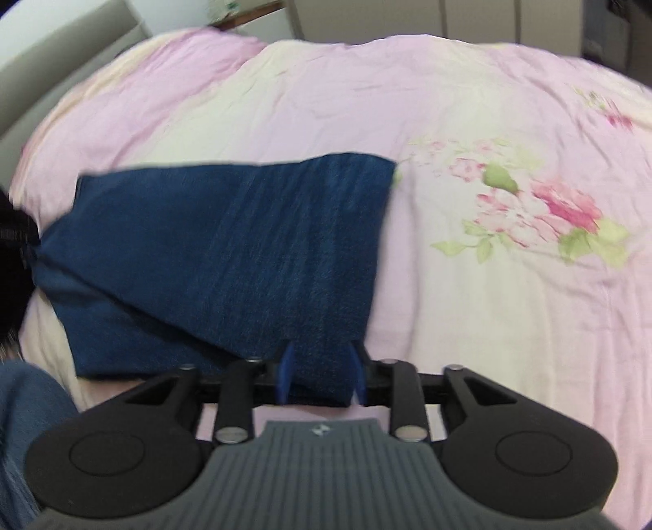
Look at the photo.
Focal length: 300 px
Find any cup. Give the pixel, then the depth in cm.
No cup in view

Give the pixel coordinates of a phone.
Not in the image

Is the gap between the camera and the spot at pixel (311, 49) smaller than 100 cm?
Yes

